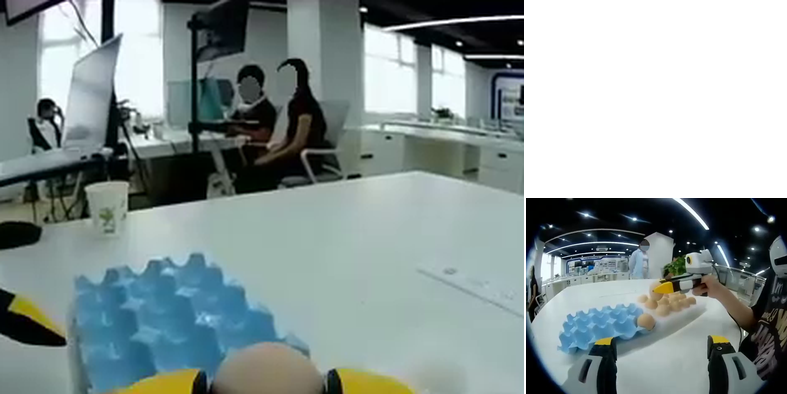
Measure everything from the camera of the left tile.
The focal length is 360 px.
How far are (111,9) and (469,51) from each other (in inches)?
267.18

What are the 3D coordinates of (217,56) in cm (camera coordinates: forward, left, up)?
(181.3, 24.2, 76.4)

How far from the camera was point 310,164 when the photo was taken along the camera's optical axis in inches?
88.13

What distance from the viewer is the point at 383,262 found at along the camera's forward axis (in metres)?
0.44

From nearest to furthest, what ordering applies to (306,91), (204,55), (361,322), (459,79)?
(361,322), (204,55), (306,91), (459,79)

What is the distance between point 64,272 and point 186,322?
0.799 ft

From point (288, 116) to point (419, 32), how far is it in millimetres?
4656

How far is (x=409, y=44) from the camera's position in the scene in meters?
5.61

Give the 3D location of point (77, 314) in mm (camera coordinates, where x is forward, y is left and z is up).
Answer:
(256, 154, -96)

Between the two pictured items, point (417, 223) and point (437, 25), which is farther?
point (437, 25)

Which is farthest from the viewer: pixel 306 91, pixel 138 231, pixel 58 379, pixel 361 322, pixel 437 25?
pixel 437 25

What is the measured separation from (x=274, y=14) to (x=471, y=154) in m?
3.58

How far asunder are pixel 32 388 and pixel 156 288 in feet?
0.49

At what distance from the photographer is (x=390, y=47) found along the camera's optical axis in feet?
17.96

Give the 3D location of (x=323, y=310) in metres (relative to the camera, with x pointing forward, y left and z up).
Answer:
(0.328, -0.059, -0.110)

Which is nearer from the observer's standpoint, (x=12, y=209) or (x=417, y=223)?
(x=417, y=223)

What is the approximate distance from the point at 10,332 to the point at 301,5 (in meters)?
4.81

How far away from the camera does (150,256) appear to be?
45.6 cm

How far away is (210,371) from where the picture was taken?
20.8 cm

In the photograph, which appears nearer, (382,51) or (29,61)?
(29,61)

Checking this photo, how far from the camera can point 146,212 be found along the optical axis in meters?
0.66

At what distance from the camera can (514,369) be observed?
0.21 m

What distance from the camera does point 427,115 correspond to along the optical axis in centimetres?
577.2
